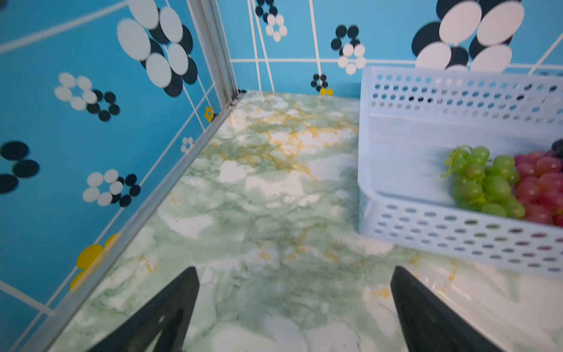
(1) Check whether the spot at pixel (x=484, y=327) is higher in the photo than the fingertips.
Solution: No.
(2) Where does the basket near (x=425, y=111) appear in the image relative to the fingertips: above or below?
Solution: The basket near (x=425, y=111) appears above the fingertips in the image.
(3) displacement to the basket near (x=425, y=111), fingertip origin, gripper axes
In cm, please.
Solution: Head 24.0 centimeters right, 0.9 centimeters up and 29.1 centimeters forward.
